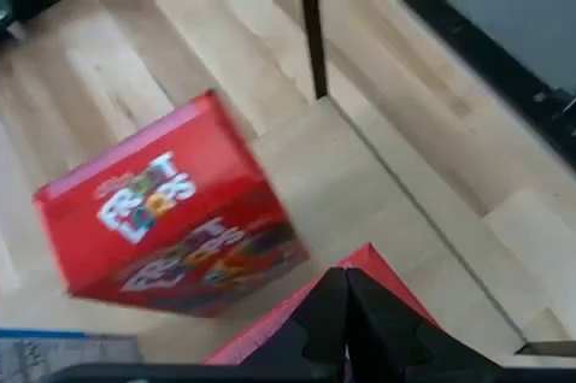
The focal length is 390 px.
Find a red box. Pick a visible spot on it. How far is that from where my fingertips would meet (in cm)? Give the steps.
Where the fingertips would meet: pixel (349, 288), depth ~ 11.0 cm
Red box: pixel (172, 239), depth ~ 12.3 cm
Forward = object depth - fingertip depth = 12.3 - 11.0 = 1.3 cm
Right of the fingertips ~ -5.4 cm
Down from the fingertips ~ -1.3 cm
Total distance = sqrt(forward**2 + right**2 + down**2) = sqrt(1.3**2 + (-5.4)**2 + (-1.3)**2) = 5.7 cm
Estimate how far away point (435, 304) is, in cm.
22.1
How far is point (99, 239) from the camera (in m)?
0.12
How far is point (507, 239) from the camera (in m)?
0.27
